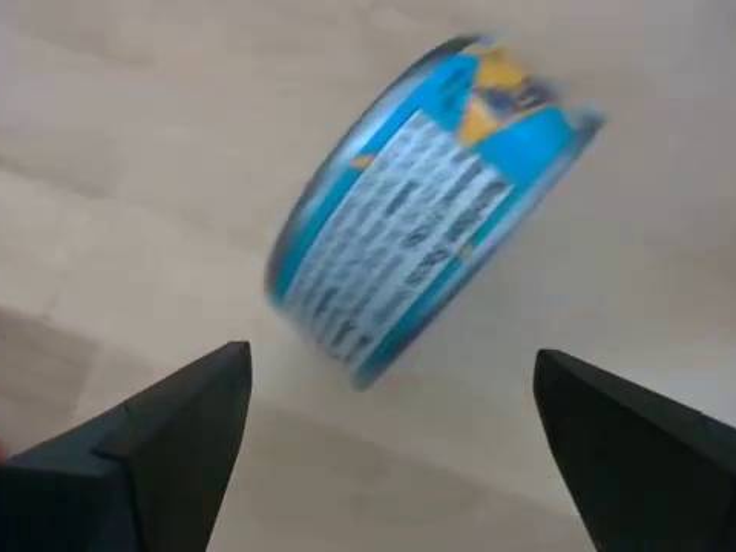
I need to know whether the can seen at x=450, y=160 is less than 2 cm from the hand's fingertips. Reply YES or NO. NO
